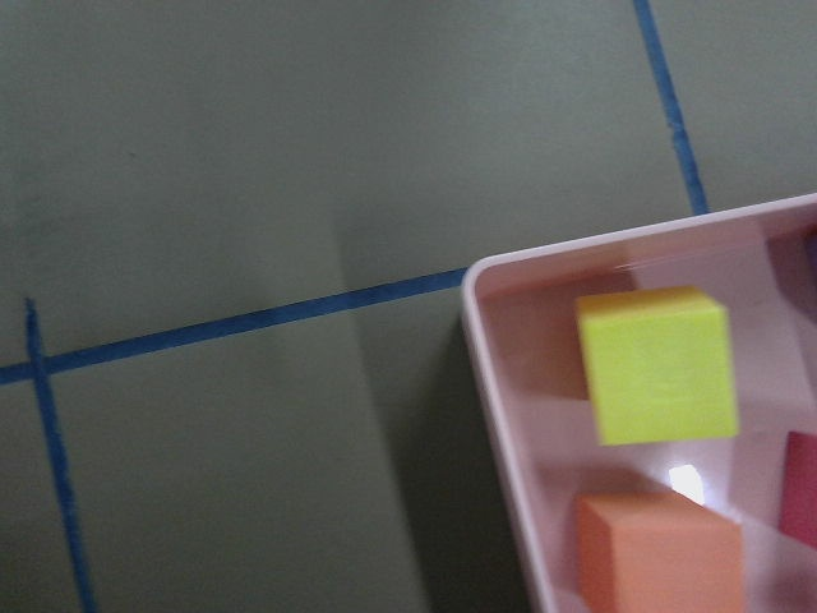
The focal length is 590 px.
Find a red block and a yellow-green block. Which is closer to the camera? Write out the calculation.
Red block: at (798, 507), depth ≈ 33.3 cm
Yellow-green block: at (656, 348), depth ≈ 27.9 cm
Compare the depths: 27.9 < 33.3
Closer to the camera: yellow-green block
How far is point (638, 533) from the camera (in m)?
0.285
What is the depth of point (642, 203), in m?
0.358
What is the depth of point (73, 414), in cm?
33.9
